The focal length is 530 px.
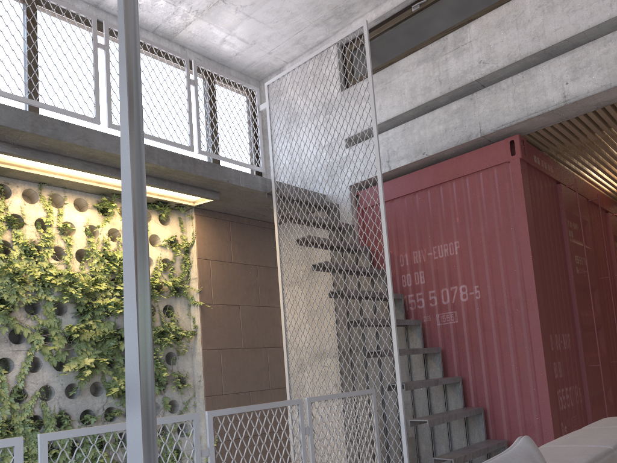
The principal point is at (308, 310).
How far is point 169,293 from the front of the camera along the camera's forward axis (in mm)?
5709

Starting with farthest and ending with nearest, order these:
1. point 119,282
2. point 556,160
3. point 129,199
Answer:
1. point 556,160
2. point 119,282
3. point 129,199

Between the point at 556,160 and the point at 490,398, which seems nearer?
the point at 490,398

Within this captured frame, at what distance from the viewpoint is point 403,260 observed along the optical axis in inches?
223

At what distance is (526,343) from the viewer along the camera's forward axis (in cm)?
475

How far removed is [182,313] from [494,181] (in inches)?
137

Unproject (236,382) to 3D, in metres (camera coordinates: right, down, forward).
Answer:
(-0.82, 0.81, 5.98)

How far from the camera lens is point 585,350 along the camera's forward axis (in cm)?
553

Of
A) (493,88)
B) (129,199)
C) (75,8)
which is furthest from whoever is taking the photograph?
(493,88)

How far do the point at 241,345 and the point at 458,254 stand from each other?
8.54 feet

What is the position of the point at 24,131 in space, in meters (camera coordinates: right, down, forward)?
(-2.07, -1.31, 3.86)

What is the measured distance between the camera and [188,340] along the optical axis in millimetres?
5804

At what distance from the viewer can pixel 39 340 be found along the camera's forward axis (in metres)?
4.63

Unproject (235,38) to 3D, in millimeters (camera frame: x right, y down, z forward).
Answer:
(-855, -3203, 6219)

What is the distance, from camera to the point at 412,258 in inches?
220

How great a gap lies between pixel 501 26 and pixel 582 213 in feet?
7.61

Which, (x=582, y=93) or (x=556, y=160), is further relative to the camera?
(x=556, y=160)

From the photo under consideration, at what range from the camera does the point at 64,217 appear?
4984 mm

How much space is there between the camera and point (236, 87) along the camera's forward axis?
269 inches

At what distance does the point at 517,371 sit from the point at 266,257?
3.24 m

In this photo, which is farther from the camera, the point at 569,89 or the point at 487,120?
the point at 487,120

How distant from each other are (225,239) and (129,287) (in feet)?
14.7

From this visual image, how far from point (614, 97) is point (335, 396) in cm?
339
